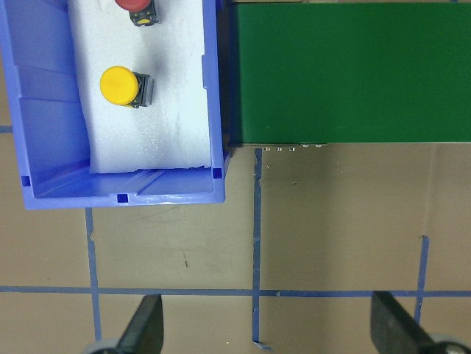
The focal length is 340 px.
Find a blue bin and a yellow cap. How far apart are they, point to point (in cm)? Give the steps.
Blue bin: pixel (49, 130), depth ≈ 36.9 cm
Yellow cap: pixel (118, 82), depth ≈ 34.4 cm
Gap across the image ≈ 9.5 cm
Depth gap = 36.9 - 34.4 = 2.5 cm
Straight-line distance = sqrt(gap across the image^2 + depth gap^2) = sqrt(9.5^2 + 2.5^2) = 9.8 cm
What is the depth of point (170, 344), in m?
0.53
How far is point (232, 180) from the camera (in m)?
0.47
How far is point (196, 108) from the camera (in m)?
0.42
